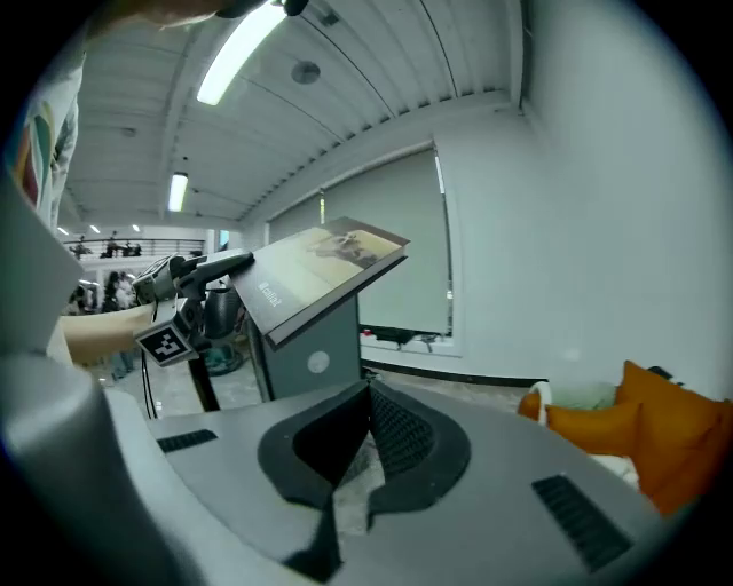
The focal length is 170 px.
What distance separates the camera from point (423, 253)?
73.10 inches

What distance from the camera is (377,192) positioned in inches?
82.95

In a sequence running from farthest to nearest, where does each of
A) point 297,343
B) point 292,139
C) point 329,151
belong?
point 329,151, point 292,139, point 297,343

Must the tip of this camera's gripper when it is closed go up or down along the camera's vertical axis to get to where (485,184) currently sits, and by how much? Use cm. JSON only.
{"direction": "up", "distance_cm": 112.6}

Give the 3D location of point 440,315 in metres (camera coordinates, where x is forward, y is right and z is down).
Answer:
(1.794, 0.786, 0.233)

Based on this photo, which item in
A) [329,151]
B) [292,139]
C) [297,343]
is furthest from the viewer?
[329,151]

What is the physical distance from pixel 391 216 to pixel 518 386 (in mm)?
2360

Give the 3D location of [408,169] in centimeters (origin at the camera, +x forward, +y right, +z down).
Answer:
(185.7, 50.1, -154.2)

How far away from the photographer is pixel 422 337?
187.6 centimetres

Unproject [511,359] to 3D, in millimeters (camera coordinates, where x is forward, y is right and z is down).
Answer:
(1334, 1386, 639)

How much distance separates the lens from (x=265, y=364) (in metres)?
0.481

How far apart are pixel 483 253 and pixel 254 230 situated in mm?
4341

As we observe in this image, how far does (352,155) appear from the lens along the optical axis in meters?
2.053

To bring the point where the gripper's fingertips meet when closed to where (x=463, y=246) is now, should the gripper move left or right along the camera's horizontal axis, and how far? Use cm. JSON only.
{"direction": "right", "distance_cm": 93.0}

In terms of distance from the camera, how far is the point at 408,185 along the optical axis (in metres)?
1.881

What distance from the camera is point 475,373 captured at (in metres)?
1.517

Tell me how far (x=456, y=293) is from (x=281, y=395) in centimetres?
163.2

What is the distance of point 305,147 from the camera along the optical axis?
1913 mm

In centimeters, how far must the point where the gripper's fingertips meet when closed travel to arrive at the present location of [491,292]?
175.4

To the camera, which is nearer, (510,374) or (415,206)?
(510,374)

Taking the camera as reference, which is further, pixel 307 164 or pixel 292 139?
pixel 307 164

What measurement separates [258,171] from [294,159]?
0.641 meters

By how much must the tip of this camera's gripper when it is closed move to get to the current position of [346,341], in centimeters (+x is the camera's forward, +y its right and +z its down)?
(56.8, -7.9, 13.8)

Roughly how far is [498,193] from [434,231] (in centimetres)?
76.2

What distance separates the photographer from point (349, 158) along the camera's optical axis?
6.831 feet

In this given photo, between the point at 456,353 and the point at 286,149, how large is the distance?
10.915 feet

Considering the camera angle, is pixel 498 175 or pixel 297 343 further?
pixel 498 175
